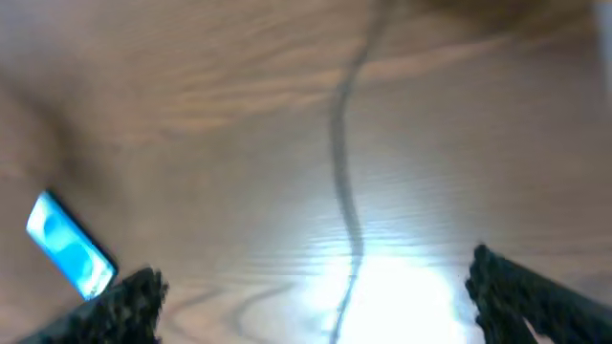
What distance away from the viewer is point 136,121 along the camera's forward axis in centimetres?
35.9

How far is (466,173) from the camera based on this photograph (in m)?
0.255

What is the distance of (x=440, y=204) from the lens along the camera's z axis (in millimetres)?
264

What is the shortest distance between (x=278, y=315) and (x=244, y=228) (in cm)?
9.9

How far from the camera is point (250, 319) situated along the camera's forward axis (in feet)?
1.110

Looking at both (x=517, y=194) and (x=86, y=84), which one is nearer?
(x=517, y=194)

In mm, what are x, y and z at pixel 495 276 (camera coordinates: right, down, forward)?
(50, 27, 79)

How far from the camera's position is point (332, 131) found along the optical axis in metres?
0.287

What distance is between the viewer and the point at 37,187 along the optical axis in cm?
42.7

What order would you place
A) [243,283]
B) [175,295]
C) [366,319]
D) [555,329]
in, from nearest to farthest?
[555,329] → [366,319] → [243,283] → [175,295]

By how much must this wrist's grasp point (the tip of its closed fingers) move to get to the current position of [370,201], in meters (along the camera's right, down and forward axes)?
(0.062, -0.007, 0.188)

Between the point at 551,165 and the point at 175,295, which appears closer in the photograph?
the point at 551,165

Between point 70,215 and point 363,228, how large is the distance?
389 mm

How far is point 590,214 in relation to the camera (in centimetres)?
23.1

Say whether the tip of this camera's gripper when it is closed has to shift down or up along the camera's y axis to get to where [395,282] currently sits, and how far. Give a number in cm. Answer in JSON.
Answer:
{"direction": "down", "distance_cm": 6.8}

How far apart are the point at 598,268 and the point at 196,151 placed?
14.46 inches

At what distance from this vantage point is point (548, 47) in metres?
0.228

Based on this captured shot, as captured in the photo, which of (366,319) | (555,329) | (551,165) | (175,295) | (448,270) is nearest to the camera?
(555,329)

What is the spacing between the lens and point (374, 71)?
0.884 feet

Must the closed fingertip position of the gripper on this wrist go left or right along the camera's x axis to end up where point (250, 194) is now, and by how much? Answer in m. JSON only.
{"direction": "left", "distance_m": 0.055}

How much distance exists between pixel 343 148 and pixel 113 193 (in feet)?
0.965

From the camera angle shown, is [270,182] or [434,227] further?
[270,182]

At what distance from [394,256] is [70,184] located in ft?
1.359

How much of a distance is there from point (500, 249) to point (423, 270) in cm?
6.4

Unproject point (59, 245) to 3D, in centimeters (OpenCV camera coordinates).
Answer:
(-32.7, 10.0, 41.3)

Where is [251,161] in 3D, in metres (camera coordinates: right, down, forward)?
(-0.053, -0.010, 0.317)

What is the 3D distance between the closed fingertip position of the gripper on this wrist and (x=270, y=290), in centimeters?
25.1
